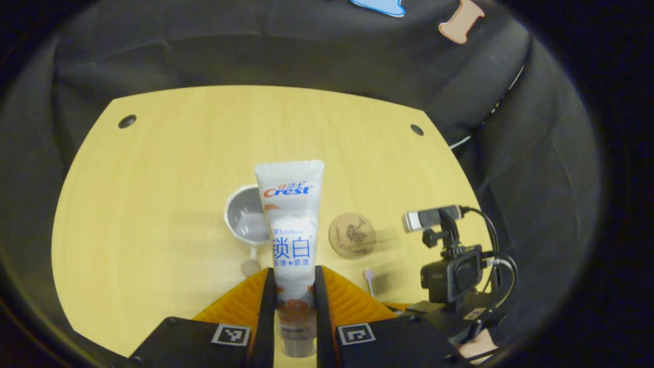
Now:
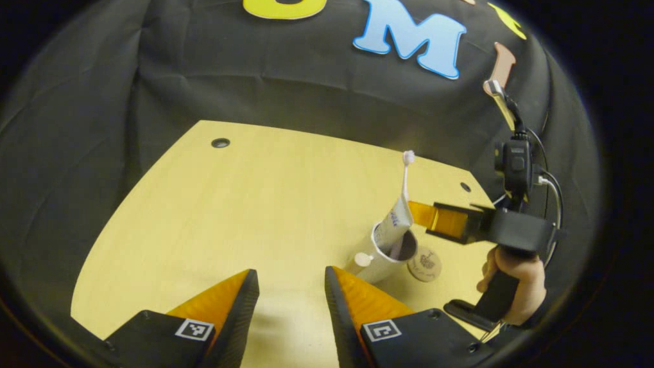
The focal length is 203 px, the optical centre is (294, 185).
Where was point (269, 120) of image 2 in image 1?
[183, 80]
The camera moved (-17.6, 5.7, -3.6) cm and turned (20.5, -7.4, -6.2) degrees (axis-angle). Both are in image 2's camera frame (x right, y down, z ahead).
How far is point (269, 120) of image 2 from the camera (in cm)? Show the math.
Same point in image 1: (183, 80)
Lens distortion: too large to triangulate
Estimated depth ≈ 73.4 cm
